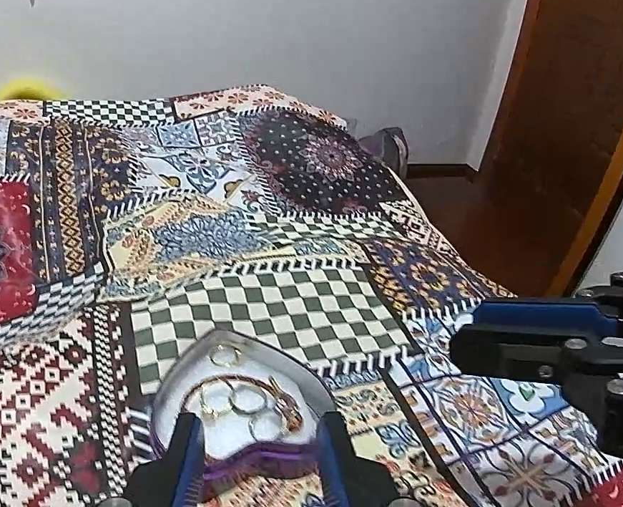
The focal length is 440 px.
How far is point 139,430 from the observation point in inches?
9.04

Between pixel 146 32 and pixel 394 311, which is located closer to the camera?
pixel 394 311

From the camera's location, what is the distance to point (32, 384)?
0.226 m

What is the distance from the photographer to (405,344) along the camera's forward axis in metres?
0.335

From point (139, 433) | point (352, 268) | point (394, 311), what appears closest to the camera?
point (139, 433)

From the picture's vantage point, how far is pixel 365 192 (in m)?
0.728

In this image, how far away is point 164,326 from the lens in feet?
0.941

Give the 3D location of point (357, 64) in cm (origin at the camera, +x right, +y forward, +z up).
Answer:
(19.8, 164.4, 75.7)

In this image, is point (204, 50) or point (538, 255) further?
point (538, 255)

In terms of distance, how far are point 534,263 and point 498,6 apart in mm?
1231

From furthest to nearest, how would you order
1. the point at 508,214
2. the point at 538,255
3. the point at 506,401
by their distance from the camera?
the point at 508,214 → the point at 538,255 → the point at 506,401

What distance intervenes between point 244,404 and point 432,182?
2066 millimetres

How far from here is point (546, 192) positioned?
1841mm

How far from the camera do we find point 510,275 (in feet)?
5.521

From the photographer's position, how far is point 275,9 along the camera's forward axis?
4.437 ft

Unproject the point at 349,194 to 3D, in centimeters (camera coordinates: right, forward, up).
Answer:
(6.2, 71.4, 9.7)

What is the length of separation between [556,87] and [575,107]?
0.133 m

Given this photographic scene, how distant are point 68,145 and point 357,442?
0.556 m

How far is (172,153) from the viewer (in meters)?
0.648

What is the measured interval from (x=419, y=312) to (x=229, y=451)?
0.224m

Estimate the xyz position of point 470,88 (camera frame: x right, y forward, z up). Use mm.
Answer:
(797, 1987, 834)

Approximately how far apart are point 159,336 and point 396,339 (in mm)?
181

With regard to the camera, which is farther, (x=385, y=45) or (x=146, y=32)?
(x=385, y=45)
